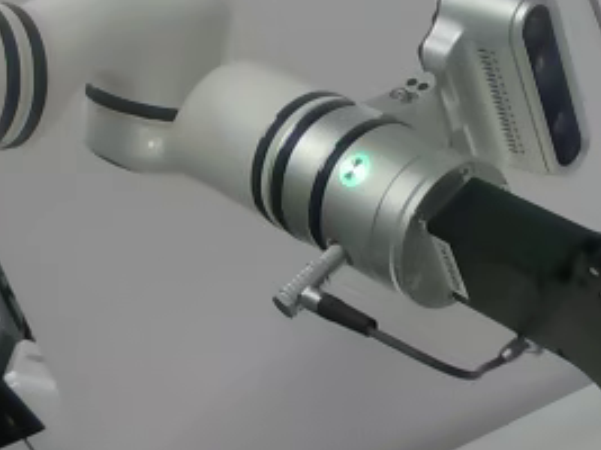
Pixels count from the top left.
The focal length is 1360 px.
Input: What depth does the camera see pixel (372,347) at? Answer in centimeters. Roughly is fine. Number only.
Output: 86
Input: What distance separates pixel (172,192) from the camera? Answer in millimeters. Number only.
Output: 832
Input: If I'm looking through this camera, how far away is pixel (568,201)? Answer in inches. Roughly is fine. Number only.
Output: 34
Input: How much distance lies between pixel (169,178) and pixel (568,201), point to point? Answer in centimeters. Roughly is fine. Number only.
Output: 26
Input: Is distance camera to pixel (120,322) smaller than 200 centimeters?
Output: yes
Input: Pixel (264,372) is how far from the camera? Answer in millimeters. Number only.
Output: 854
